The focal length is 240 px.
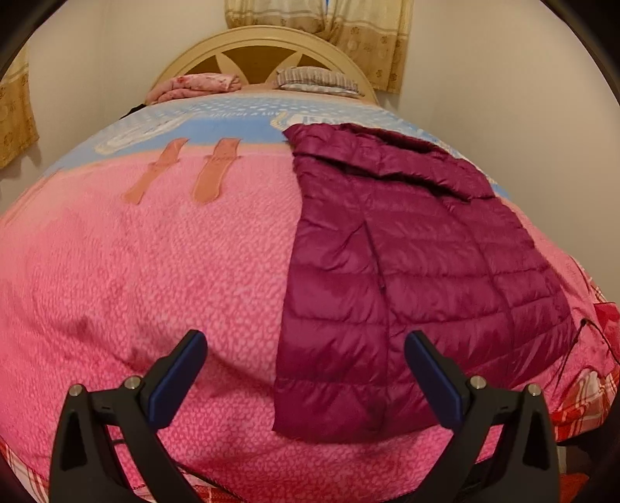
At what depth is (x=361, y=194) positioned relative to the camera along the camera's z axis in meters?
0.271

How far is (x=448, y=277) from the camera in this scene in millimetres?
204

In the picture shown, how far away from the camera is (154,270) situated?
0.582ft

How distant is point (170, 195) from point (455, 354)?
13.65 inches

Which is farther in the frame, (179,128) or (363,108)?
(363,108)

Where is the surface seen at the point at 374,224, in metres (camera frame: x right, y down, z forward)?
(0.073, -0.041, 0.236)

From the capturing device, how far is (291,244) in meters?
0.214

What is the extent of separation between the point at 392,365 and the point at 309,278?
0.301 feet

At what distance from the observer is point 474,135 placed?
129.8 centimetres

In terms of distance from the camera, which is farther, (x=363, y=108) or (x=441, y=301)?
(x=363, y=108)

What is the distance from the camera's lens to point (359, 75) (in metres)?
1.395

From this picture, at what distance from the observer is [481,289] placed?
197 millimetres

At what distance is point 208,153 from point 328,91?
1.333 meters

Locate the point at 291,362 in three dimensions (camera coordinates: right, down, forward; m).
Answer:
(-0.008, 0.066, 0.149)

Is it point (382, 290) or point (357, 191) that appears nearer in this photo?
point (382, 290)

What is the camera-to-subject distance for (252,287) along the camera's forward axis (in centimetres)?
18.0

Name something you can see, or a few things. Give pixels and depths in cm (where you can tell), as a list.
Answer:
- striped pillow [314,79]: 123.3 cm
- cream headboard [264,50]
- folded pink blanket [197,85]: 99.7 cm
- maroon quilted puffer jacket [407,279]: 19.2 cm

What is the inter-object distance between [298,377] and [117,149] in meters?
0.640
